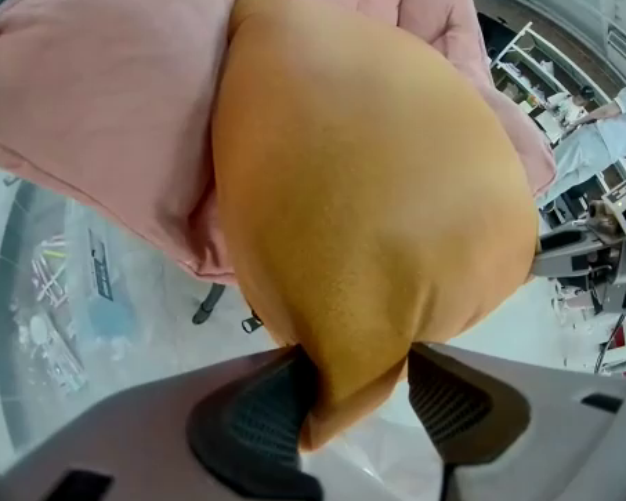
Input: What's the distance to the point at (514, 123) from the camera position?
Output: The point at (514, 123) sits about 8.0in away.
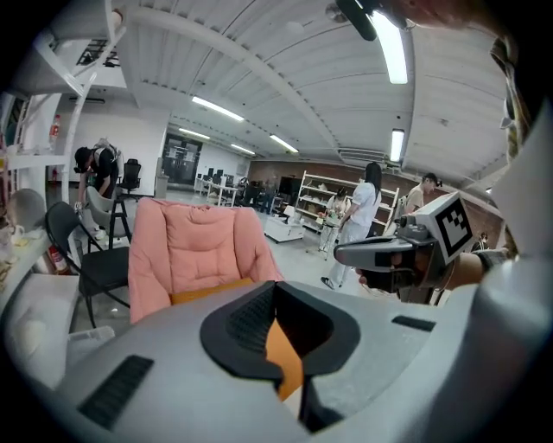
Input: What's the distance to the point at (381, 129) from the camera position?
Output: The point at (381, 129) sits about 76.5in away.
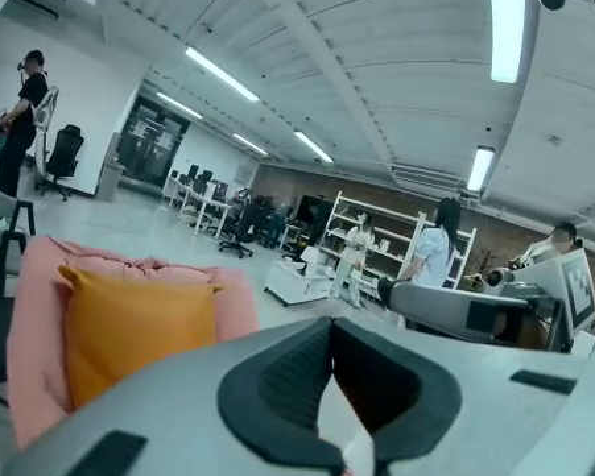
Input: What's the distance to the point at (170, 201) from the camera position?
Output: The point at (170, 201) sits about 201.0in away.
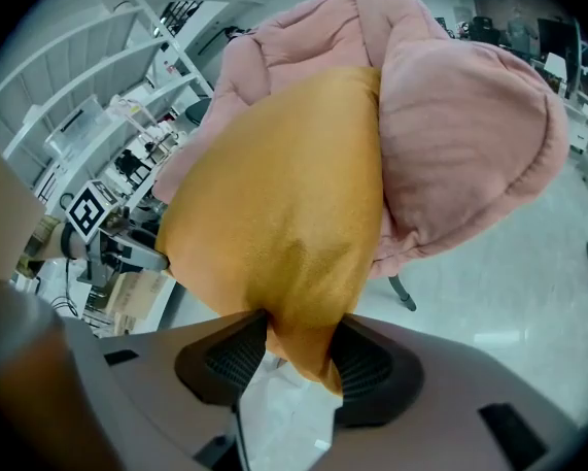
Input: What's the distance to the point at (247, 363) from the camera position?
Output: The point at (247, 363) sits about 3.0in away.
